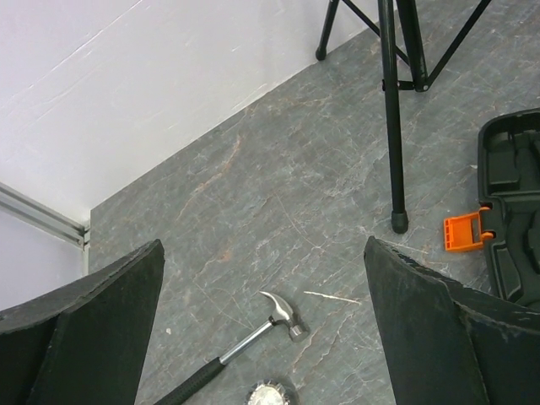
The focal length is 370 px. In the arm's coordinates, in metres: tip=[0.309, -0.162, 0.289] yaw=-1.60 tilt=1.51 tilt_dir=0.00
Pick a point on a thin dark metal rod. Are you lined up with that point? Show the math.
Thin dark metal rod: at (456, 42)
Going straight down, the gripper lands at: (394, 372)
Error right in the image ≈ 0.154 m
Error up in the image ≈ 0.334 m
Image right, in the arm's axes = (cos(yaw), sin(yaw)) = (cos(-1.60), sin(-1.60)) = (-0.029, -1.000)
Image up, in the arm's axes = (-sin(yaw), cos(yaw)) = (1.000, -0.029)
Move = error right · image right + error up · image up = 0.154 · (-0.029, -1.000) + 0.334 · (1.000, -0.029) = (0.330, -0.164) m
Target = tip + move = (0.309, -0.162) + (0.330, -0.164) = (0.639, -0.326) m
Distance to move = √(0.330² + (-0.164)²) = 0.369 m
Lined up (within 0.02 m)? 0.369 ≥ 0.02, so no
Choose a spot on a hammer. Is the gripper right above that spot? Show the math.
Hammer: at (285, 316)
Going straight down, the gripper lands at: (394, 372)
Error right in the image ≈ -0.104 m
Error up in the image ≈ 0.065 m
Image right, in the arm's axes = (cos(yaw), sin(yaw)) = (cos(-1.60), sin(-1.60)) = (-0.029, -1.000)
Image up, in the arm's axes = (-sin(yaw), cos(yaw)) = (1.000, -0.029)
Move = error right · image right + error up · image up = -0.104 · (-0.029, -1.000) + 0.065 · (1.000, -0.029) = (0.068, 0.102) m
Target = tip + move = (0.309, -0.162) + (0.068, 0.102) = (0.377, -0.060) m
Distance to move = √(0.068² + 0.102²) = 0.123 m
Lined up (within 0.02 m)? 0.123 ≥ 0.02, so no
